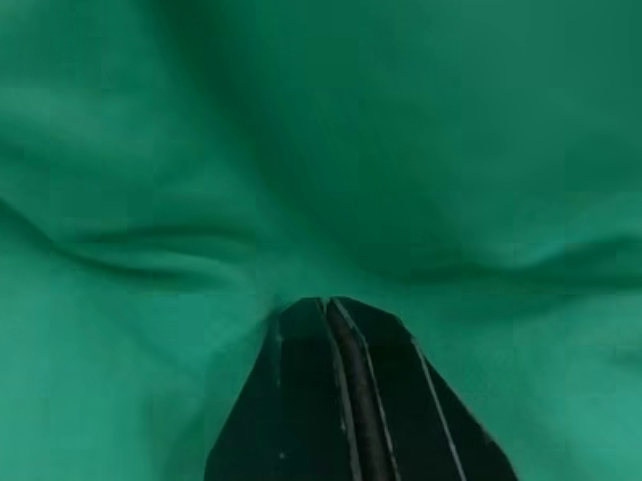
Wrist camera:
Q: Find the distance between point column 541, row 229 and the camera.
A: 95 millimetres
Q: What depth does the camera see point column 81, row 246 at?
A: 90 millimetres
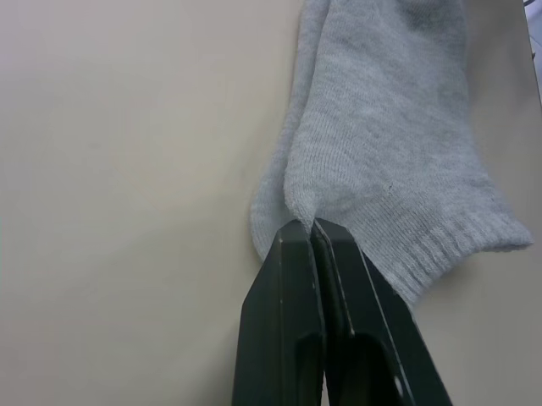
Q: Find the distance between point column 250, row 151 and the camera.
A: 114 millimetres
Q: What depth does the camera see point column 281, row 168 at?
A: 110 millimetres
